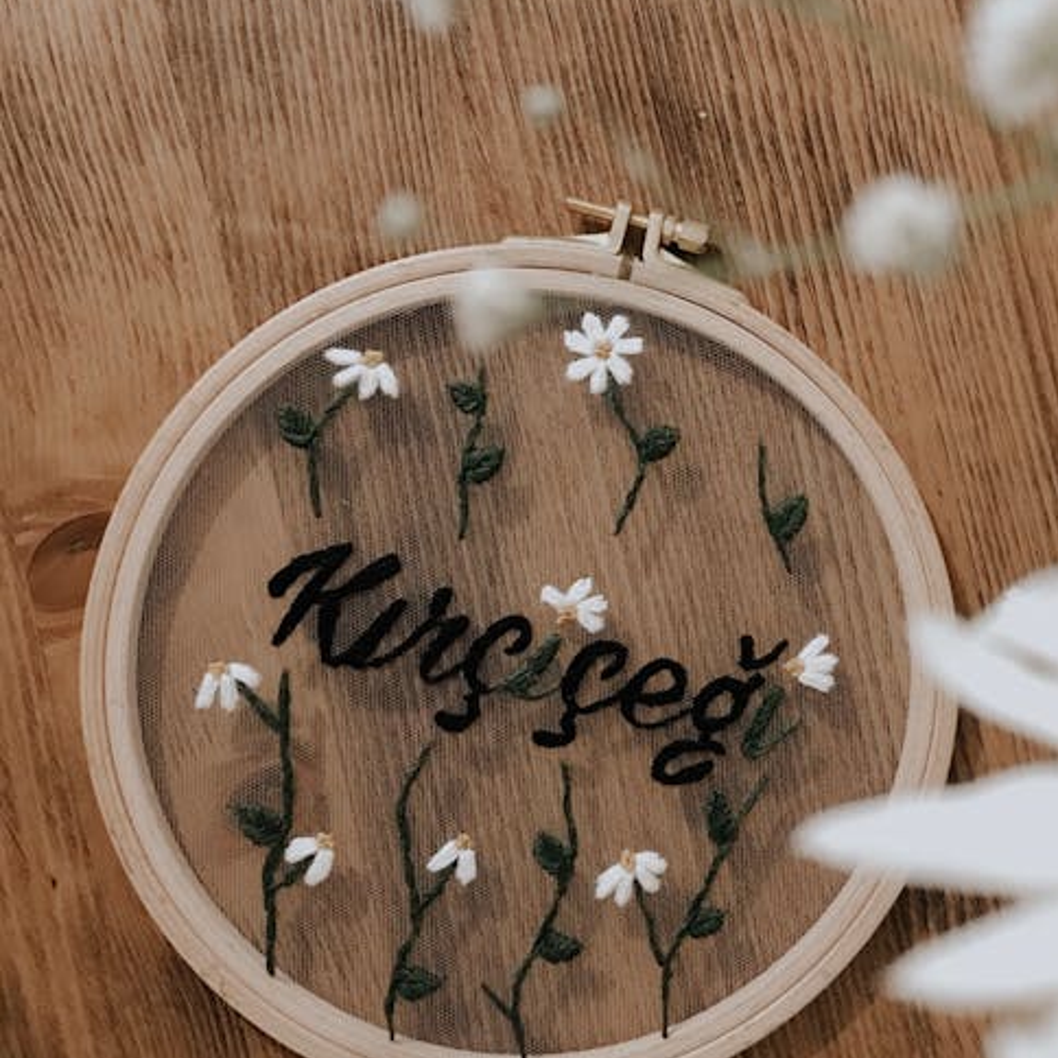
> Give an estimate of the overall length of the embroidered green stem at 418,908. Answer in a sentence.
Measured along its longest side, the embroidered green stem at 418,908 is about 6.0 centimetres.
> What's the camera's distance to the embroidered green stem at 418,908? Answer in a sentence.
From the lens, the embroidered green stem at 418,908 is about 54.2 centimetres away.
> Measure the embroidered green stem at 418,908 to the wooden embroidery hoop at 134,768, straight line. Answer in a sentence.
In the real scene, the embroidered green stem at 418,908 and the wooden embroidery hoop at 134,768 are separated by 6.3 centimetres, point to point.
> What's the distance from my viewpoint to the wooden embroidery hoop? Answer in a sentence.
The estimated depth of the wooden embroidery hoop from the camera is 53.2 centimetres.
